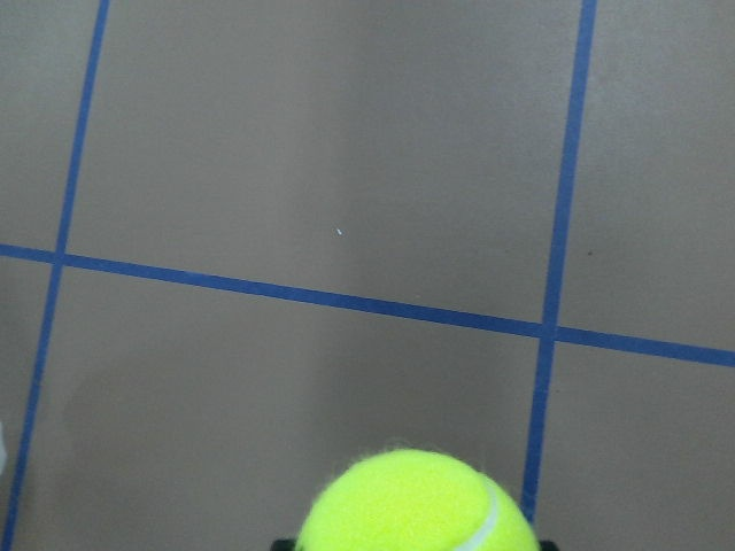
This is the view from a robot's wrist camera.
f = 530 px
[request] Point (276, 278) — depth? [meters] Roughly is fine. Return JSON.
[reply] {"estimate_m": 0.41}
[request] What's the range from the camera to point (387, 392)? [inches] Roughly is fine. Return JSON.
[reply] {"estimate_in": 15}
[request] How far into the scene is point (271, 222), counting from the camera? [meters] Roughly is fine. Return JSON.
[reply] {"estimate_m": 0.41}
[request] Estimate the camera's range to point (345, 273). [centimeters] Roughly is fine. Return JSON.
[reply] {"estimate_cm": 40}
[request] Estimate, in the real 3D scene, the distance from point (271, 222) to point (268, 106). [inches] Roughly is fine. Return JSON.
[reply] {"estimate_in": 4}
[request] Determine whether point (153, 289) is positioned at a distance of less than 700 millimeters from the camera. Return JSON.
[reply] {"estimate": true}
